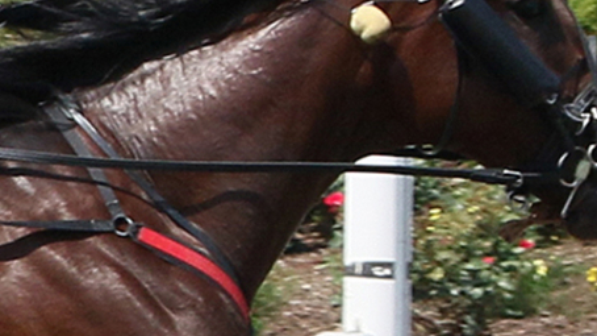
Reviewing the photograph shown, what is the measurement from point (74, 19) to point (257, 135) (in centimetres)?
57

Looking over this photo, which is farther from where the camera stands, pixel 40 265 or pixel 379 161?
pixel 379 161

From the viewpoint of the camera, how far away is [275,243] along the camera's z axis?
7.66 metres

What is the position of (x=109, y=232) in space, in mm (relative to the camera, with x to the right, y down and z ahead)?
(-406, 139, 7168)

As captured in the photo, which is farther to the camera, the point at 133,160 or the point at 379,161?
the point at 379,161

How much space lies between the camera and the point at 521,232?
329 inches

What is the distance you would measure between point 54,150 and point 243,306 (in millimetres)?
563

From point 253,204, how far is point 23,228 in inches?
26.5

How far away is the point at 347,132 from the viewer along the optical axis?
25.3 feet

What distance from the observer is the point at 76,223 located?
713 cm

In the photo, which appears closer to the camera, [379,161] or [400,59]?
[400,59]

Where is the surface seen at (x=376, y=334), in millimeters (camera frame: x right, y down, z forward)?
(242, 513, 10336)

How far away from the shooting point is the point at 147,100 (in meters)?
7.69

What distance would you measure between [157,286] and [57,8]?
1047mm

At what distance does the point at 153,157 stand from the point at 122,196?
0.25 m

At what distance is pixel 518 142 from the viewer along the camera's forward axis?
778 cm

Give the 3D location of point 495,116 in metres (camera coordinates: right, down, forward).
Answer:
(0.45, -0.12, 7.69)

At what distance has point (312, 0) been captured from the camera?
7.68 meters

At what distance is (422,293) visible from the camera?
16436 mm

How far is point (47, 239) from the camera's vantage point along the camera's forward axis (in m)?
7.08

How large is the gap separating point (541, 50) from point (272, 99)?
636mm
